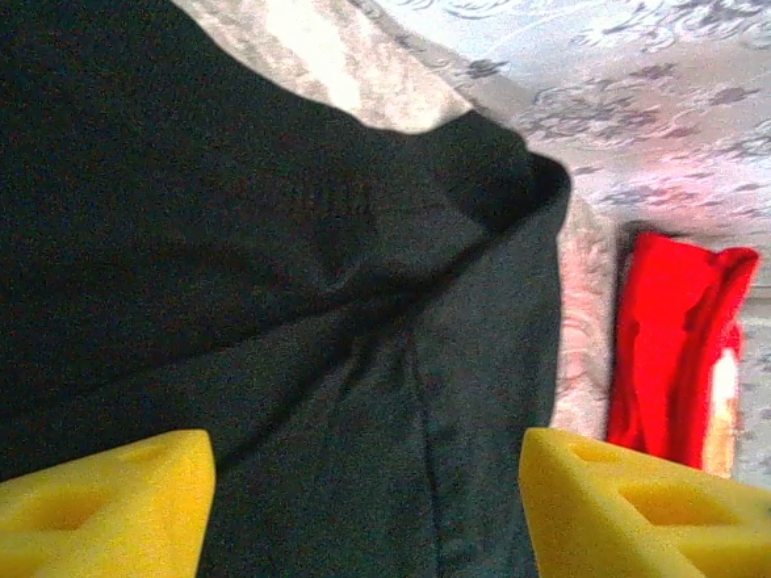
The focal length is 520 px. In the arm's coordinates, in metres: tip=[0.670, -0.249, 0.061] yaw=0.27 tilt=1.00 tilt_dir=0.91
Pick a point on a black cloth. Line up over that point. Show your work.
Black cloth: at (176, 243)
Spot straight below the gripper: (257, 432)
Gap right in the image ≈ -0.020 m
Gap up in the image ≈ 0.039 m
Image right, in the arm's axes = (cos(yaw), sin(yaw)) = (cos(0.27), sin(0.27)) = (0.964, 0.267)
Image up, in the arm's axes = (-sin(yaw), cos(yaw)) = (-0.267, 0.964)
Move = gap right * image right + gap up * image up = -0.020 * (0.964, 0.267) + 0.039 * (-0.267, 0.964) = (-0.030, 0.032) m
Goal = tip + move = (0.670, -0.249) + (-0.030, 0.032) = (0.640, -0.217) m
Length of the move = sqrt((-0.030)^2 + 0.032^2) = 0.044 m
Lined up already (within 0.02 m)? 0.044 >= 0.02, so no
